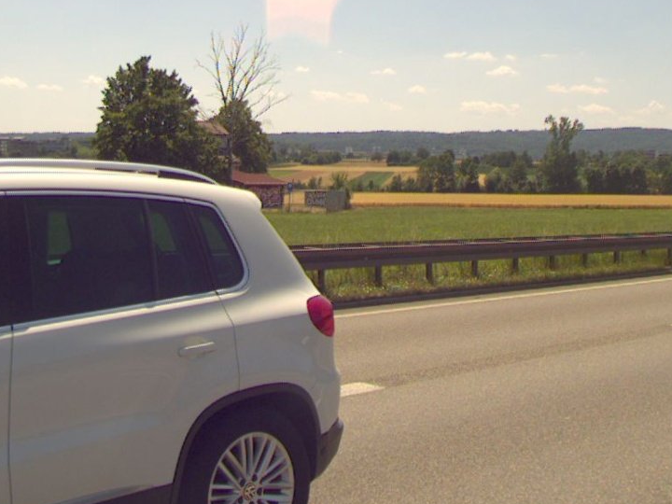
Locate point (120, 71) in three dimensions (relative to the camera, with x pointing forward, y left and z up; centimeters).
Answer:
(7677, 1836, 1476)

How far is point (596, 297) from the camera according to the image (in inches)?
603

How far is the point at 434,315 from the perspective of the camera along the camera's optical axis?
12.4m

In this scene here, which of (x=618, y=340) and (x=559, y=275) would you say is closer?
(x=618, y=340)

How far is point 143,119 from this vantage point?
7767 cm

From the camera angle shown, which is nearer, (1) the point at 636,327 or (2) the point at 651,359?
(2) the point at 651,359

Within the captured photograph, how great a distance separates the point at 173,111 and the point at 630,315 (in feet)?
210

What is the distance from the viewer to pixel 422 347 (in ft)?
32.2

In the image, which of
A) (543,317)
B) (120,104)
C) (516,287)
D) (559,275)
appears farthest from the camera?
(120,104)

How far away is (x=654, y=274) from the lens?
20043 mm

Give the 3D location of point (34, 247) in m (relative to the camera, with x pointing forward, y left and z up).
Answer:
(3.63, 1.22, 0.01)

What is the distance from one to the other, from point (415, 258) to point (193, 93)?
6580cm

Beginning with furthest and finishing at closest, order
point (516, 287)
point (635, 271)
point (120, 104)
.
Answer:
point (120, 104), point (635, 271), point (516, 287)

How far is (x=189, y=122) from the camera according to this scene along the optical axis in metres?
74.7

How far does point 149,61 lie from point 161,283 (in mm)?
77265

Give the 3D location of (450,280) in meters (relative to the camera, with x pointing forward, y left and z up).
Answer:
(16.05, -1.89, -0.45)

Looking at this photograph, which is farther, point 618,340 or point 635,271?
point 635,271

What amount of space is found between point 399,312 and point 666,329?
3.30 m

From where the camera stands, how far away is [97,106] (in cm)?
7615

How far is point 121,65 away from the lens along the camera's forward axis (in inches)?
3035

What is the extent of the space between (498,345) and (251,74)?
6694 centimetres

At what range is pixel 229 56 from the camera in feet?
256

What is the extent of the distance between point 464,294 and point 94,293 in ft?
40.1
